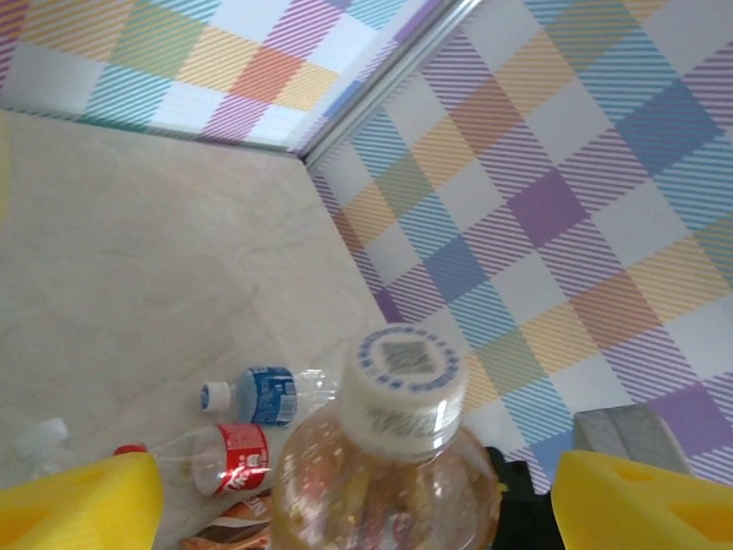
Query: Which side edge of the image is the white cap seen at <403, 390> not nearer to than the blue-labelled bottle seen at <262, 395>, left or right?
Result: Left.
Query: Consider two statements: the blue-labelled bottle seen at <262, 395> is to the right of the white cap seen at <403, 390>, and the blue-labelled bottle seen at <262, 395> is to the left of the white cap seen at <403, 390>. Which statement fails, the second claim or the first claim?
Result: The first claim.
